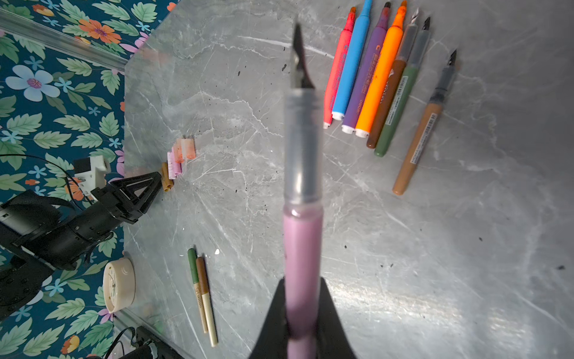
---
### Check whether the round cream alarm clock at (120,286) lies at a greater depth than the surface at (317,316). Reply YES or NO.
YES

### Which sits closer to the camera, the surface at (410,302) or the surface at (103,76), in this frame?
the surface at (410,302)

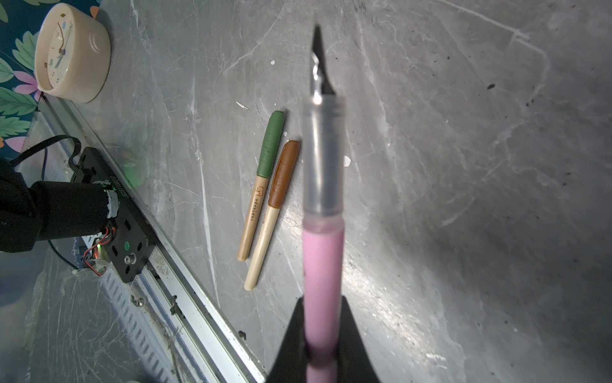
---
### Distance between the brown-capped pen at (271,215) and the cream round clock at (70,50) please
37.0cm

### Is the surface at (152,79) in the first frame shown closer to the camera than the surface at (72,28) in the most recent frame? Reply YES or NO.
NO

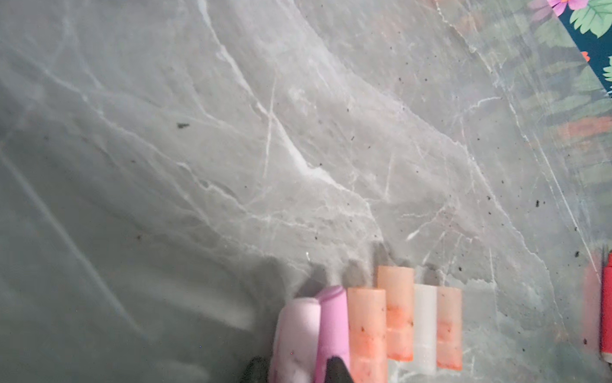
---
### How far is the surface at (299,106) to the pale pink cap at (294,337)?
8.3cm

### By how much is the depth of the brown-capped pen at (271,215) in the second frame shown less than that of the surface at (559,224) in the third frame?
8.6cm

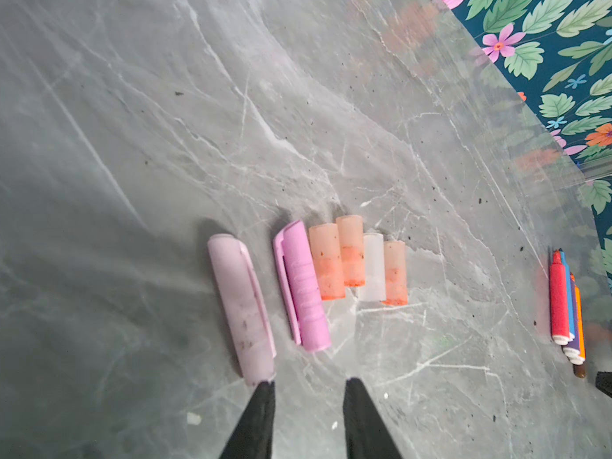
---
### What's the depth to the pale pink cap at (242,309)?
12.3cm

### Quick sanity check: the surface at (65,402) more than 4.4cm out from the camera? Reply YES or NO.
YES

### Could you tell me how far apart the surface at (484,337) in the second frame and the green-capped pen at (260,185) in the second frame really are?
19.6cm

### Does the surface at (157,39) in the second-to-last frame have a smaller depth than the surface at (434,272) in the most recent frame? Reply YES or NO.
YES

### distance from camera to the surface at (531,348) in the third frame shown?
21.4cm

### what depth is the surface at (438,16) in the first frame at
18.1cm

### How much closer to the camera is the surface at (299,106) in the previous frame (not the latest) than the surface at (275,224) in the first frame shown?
15.6cm

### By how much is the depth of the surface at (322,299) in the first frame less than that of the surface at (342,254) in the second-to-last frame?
4.7cm

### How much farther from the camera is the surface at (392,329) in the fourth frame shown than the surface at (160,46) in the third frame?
8.8cm

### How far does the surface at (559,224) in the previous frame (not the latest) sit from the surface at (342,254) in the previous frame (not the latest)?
27.3cm

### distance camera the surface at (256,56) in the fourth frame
16.3cm

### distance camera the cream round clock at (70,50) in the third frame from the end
29.3cm

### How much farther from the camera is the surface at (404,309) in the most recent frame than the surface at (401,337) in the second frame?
3.5cm

